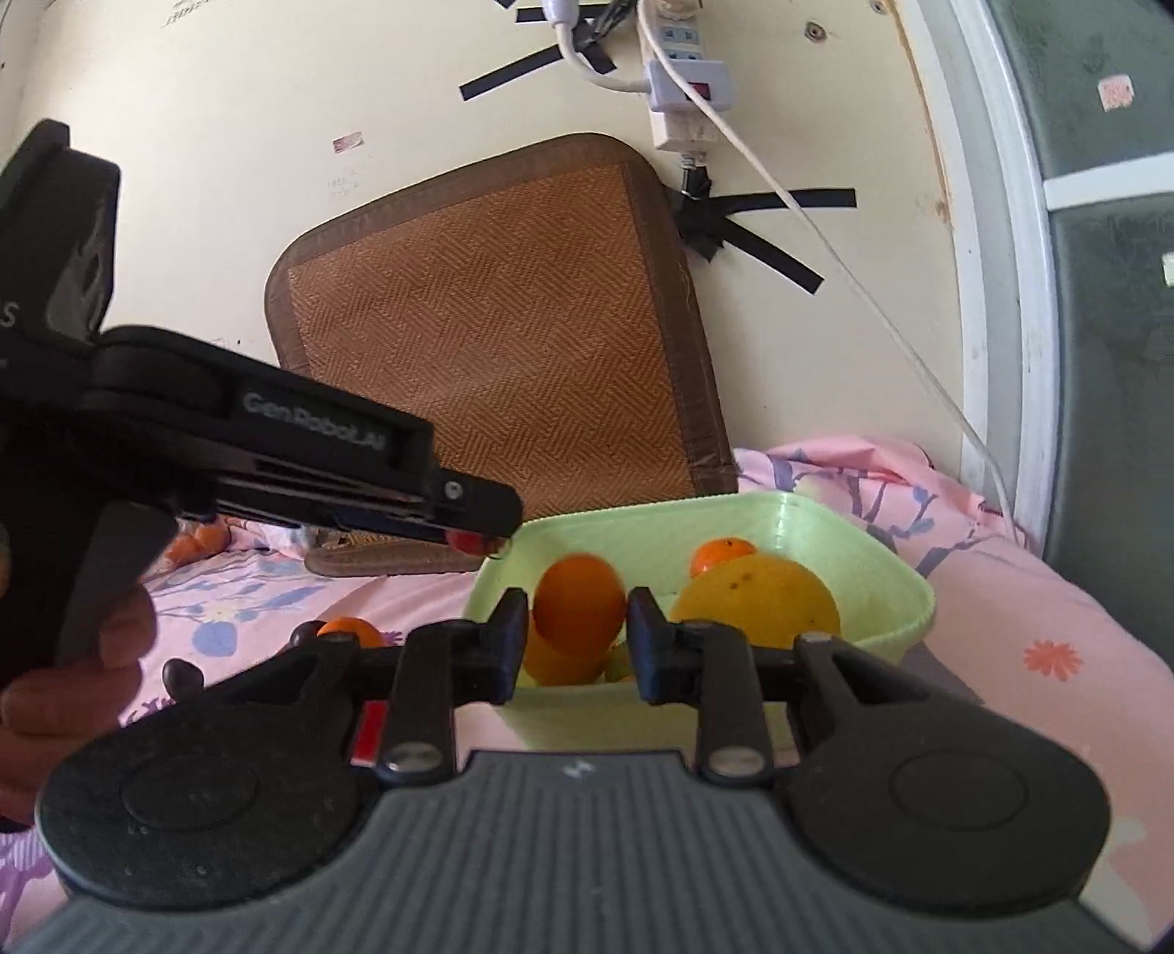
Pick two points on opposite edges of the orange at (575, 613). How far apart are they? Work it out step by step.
Physical span ≈ 2.7 cm
Edges: (557, 650), (602, 560)
Span in the image = √((602 − 557)² + (650 − 560)²) = 101 px
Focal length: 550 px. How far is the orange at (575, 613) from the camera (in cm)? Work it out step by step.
Distance = focal length × physical span ÷ span in the image = 550 × 2.7 ÷ 101 = 14.7 cm
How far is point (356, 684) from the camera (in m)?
0.081
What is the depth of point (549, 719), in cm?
15.4
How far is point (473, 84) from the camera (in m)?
0.403
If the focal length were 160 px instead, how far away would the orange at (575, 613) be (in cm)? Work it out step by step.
Distance = focal length × physical span ÷ span in the image = 160 × 2.7 ÷ 101 = 4.3 cm
